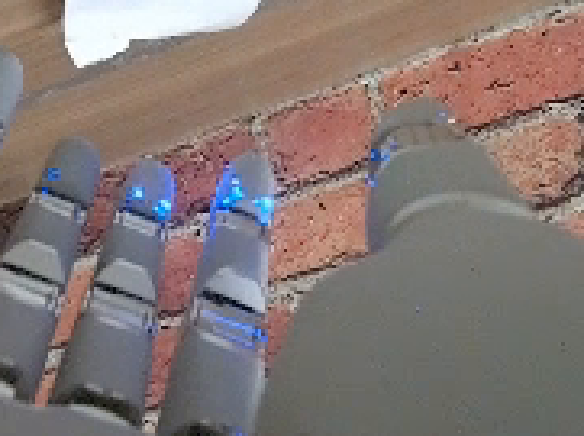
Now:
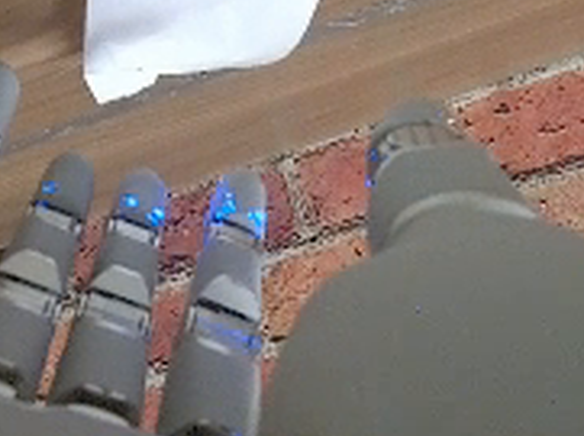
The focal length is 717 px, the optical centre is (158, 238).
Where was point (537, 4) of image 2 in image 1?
out of view
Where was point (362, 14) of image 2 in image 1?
out of view
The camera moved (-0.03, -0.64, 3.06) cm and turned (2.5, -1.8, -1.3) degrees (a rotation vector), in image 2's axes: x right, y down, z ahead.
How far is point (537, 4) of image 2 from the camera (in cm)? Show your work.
Match in image 1: out of view, so can't triangulate
Estimated depth ≈ 37.0 cm
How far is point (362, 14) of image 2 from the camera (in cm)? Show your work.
Match in image 1: out of view, so can't triangulate
Estimated depth ≈ 30.9 cm
